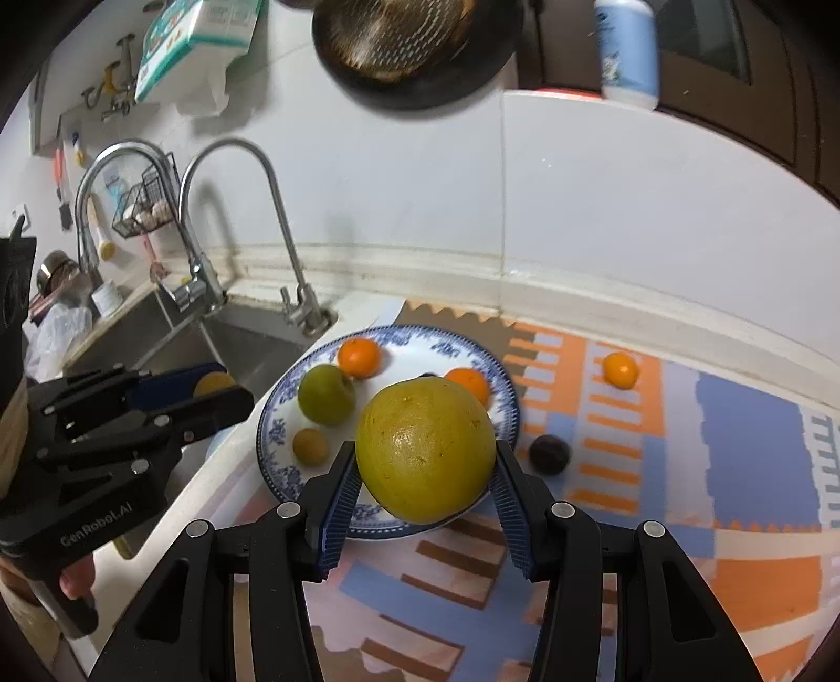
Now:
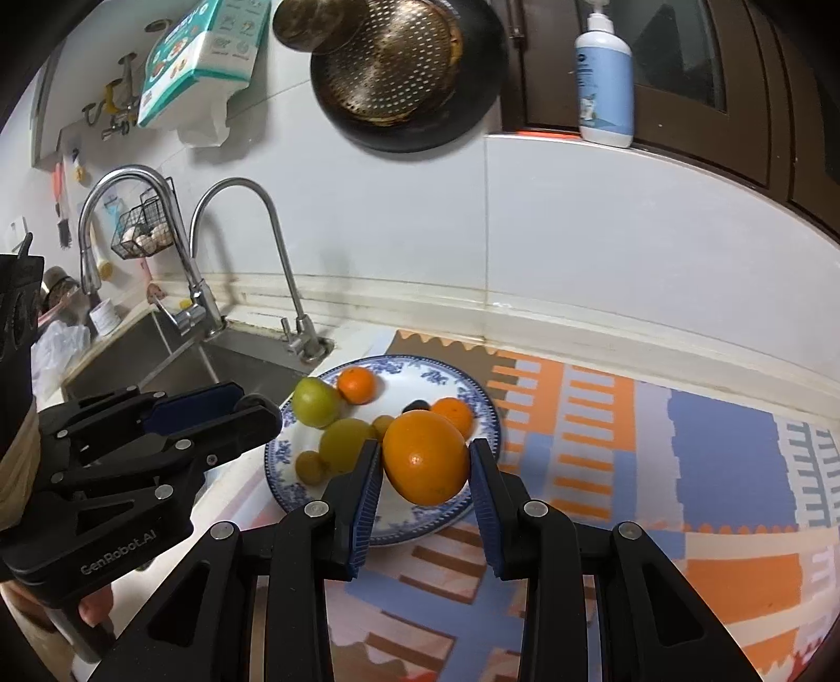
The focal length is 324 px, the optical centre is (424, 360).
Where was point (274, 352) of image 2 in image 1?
[275, 325]
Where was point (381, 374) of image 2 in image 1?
[387, 345]
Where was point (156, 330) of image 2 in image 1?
[159, 309]
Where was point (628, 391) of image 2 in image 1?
[655, 371]
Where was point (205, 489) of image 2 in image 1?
[192, 469]
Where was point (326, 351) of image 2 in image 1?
[329, 323]
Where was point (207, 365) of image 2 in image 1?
[208, 342]
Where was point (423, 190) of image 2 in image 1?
[434, 150]
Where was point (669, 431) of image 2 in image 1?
[698, 416]
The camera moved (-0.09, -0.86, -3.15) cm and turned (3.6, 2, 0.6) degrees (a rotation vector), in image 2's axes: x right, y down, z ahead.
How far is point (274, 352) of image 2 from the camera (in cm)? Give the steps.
In image 1: (275, 325)
Lens distortion: too large to triangulate
Depth: about 44.7 cm
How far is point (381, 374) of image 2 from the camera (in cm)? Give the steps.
In image 1: (387, 345)
Lens distortion: small
With the camera's turn undone = (387, 345) rotated by (-3.6, -2, -0.6) degrees = (375, 366)
Disparity in y = 366 - 374 = -8 px, too small to triangulate
Depth: about 35.3 cm
